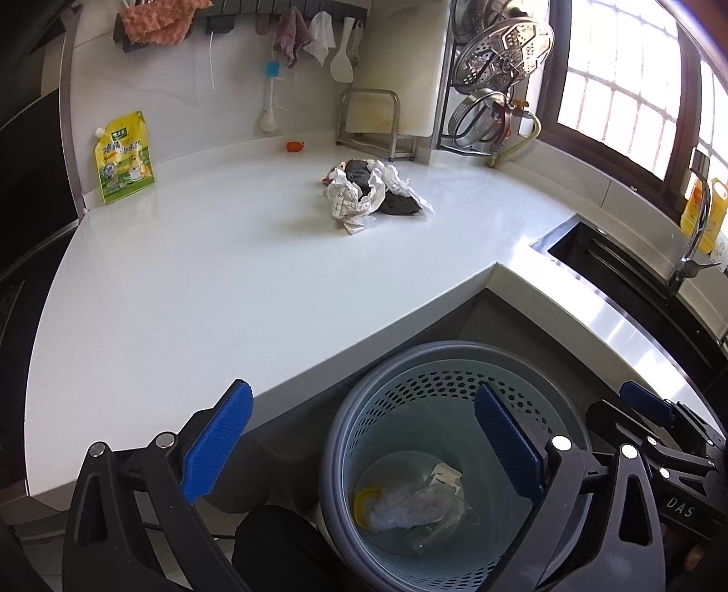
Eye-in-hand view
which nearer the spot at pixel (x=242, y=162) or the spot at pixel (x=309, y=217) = The spot at pixel (x=309, y=217).
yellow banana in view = No.
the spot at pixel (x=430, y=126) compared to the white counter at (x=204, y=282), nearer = The white counter at (x=204, y=282).
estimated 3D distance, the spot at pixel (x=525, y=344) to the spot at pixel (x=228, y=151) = 68.6 cm.
